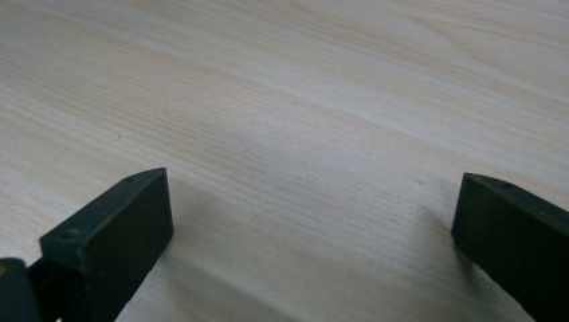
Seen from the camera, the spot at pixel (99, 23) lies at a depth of 10.3 centimetres.
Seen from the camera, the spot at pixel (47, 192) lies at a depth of 7.3 centimetres.
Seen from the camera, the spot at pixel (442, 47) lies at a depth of 9.9 centimetres.
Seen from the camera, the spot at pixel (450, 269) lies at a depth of 6.5 centimetres.
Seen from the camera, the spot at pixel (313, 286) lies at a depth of 6.3 centimetres.
